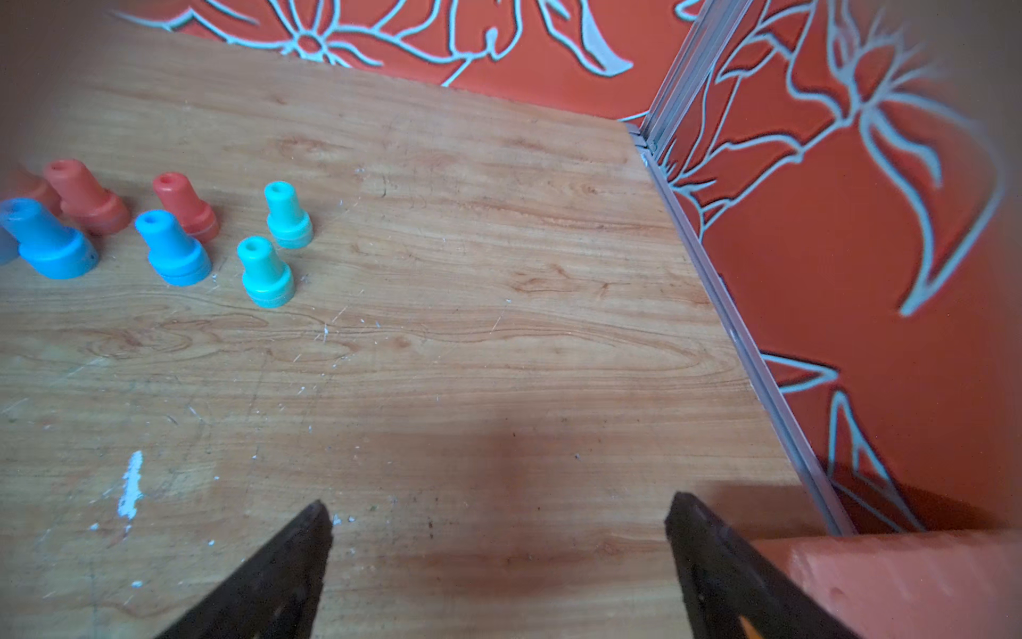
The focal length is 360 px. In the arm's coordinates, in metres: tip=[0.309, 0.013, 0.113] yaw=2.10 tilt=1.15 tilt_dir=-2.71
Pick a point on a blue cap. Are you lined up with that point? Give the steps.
Blue cap: at (179, 258)
Going straight down, the gripper lands at: (458, 561)
Offset right in the picture ≈ -0.177 m
Offset up in the picture ≈ 0.131 m
Picture right, in the arm's axes = (cos(yaw), sin(yaw)) = (cos(2.10), sin(2.10)) = (-0.505, 0.863)
Picture up, in the arm's axes = (-sin(yaw), cos(yaw)) = (-0.863, -0.505)
Move = offset right · picture right + offset up · picture up = -0.177 · (-0.505, 0.863) + 0.131 · (-0.863, -0.505) = (-0.024, -0.219) m
Target = tip + move = (0.309, 0.013) + (-0.024, -0.219) = (0.285, -0.206) m
Distance to move = √((-0.024)² + (-0.219)²) = 0.220 m
Lined up (within 0.02 m)? 0.220 ≥ 0.02, so no
